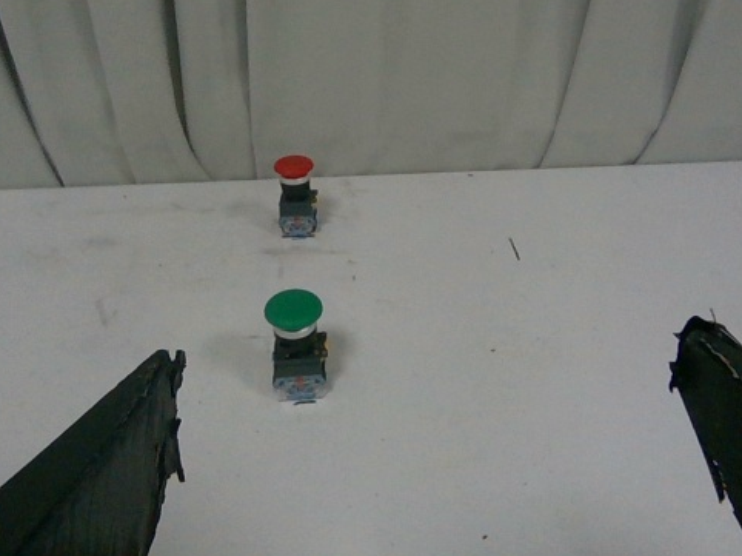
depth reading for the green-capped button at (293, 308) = 39.7 cm
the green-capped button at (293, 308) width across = 3.6 cm
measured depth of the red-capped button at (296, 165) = 58.1 cm
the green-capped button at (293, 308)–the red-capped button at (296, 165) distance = 21.4 cm
